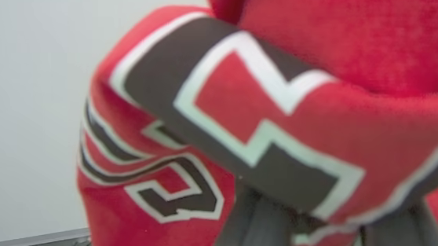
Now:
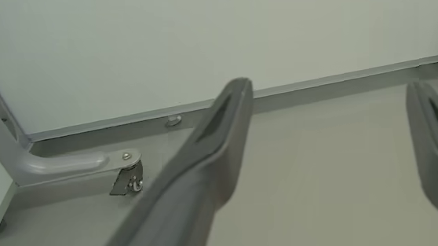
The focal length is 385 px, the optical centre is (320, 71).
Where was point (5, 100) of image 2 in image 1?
out of view
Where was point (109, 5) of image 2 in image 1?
[37, 123]
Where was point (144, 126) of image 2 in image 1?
out of view
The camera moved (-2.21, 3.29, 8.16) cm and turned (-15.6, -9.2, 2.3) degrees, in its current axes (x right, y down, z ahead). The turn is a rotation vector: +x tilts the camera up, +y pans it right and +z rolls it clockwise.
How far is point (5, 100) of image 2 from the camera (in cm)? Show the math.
Match in image 1: out of view, so can't triangulate
Estimated depth ≈ 70.5 cm
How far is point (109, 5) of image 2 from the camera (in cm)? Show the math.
Match in image 1: (37, 123)
Lens distortion: too large to triangulate
Estimated depth ≈ 67.0 cm
